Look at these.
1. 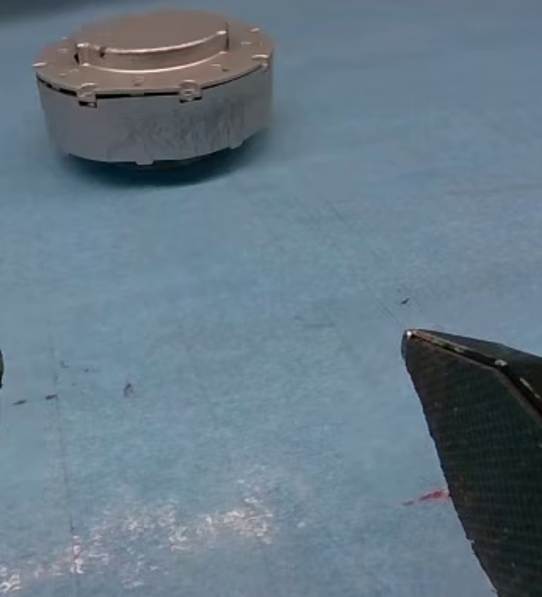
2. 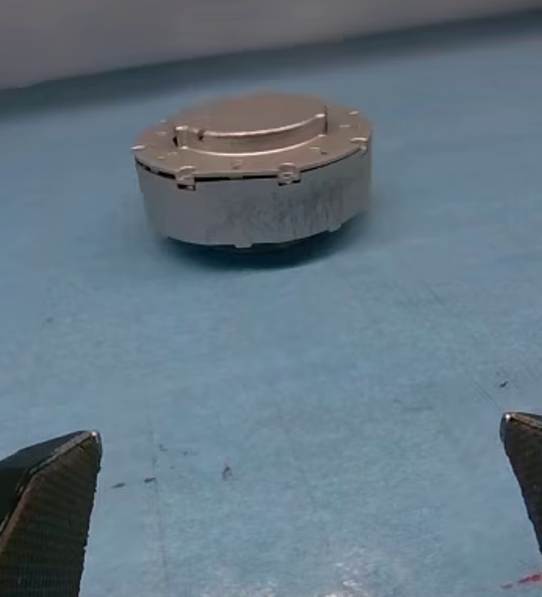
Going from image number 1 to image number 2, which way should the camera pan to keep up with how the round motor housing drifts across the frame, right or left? right
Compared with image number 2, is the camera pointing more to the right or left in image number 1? right
